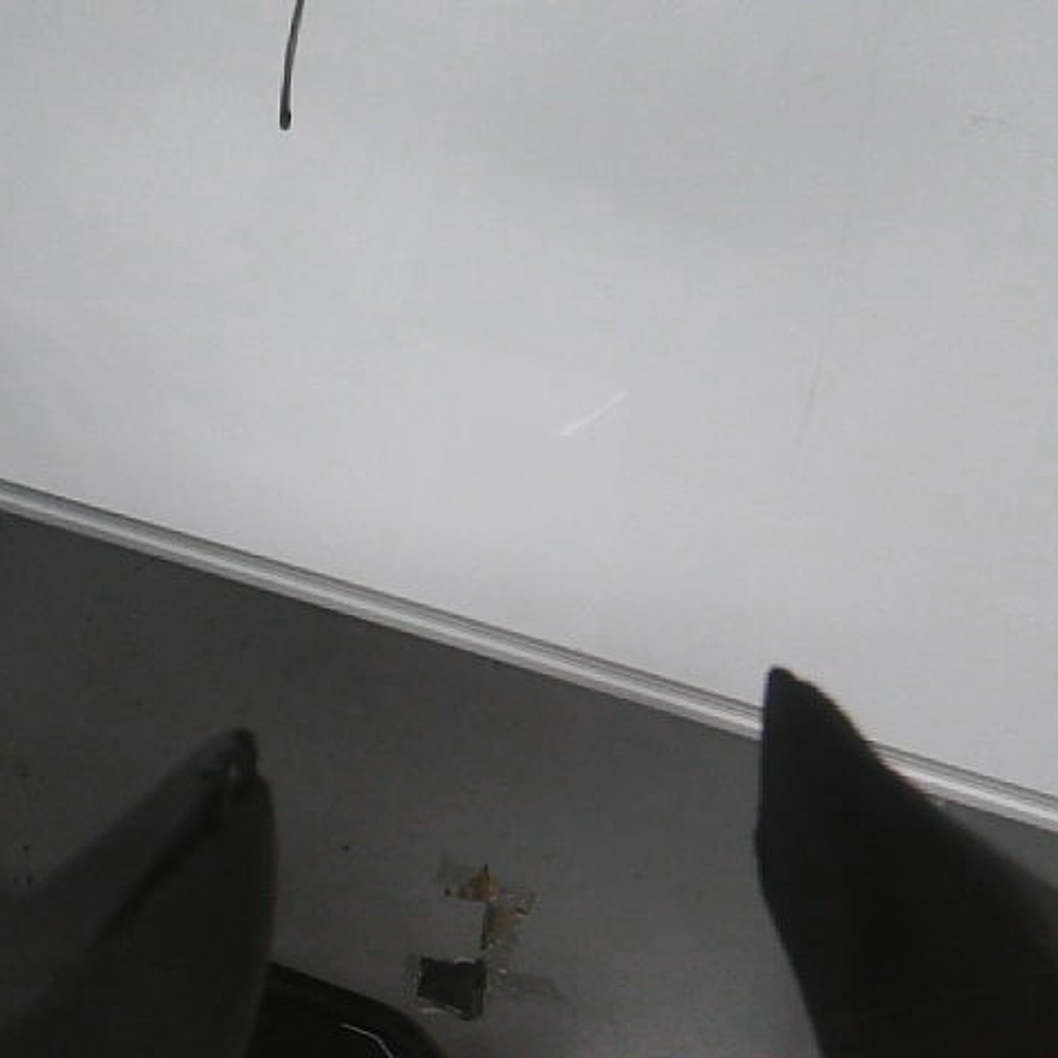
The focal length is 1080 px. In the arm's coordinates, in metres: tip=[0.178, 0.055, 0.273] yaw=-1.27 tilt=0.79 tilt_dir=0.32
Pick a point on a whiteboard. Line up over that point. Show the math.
Whiteboard: at (671, 347)
Where the gripper would land: (552, 984)
Gap right in the picture ≈ 0.049 m
Gap up in the picture ≈ 0.185 m
Picture right, in the arm's axes = (cos(yaw), sin(yaw)) = (cos(-1.27), sin(-1.27)) = (0.296, -0.955)
Picture up, in the arm's axes = (-sin(yaw), cos(yaw)) = (0.955, 0.296)
Move = gap right × picture right + gap up × picture up = 0.049 × (0.296, -0.955) + 0.185 × (0.955, 0.296) = (0.191, 0.008) m
Goal = tip + move = (0.178, 0.055) + (0.191, 0.008) = (0.369, 0.063) m
Length of the move = √(0.191² + 0.008²) = 0.191 m
Lined up to begin with (within 0.02 m)? 0.191 ≥ 0.02, so no
